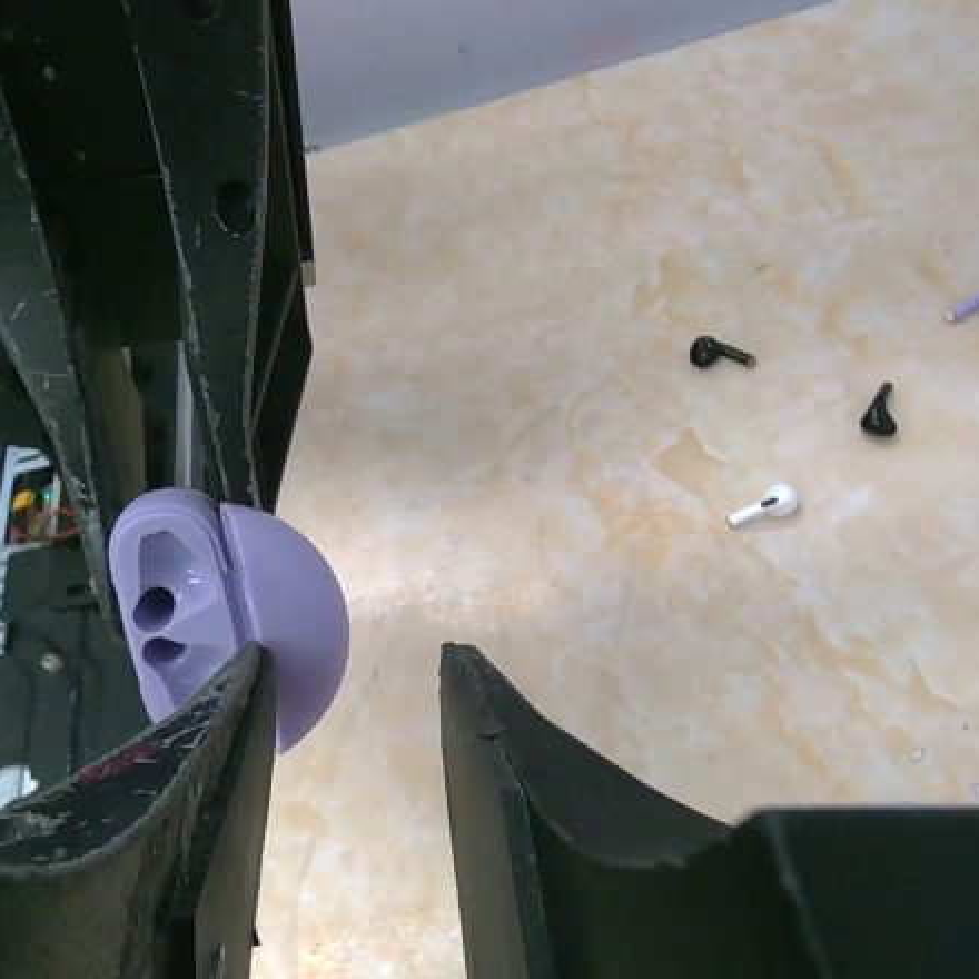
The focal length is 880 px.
quick check: gripper to the left of the white earbud at (779, 501)? Yes or no?
yes

For the gripper to line itself up with the tiny black earbud at (879, 423), does it need to move left or right?
right

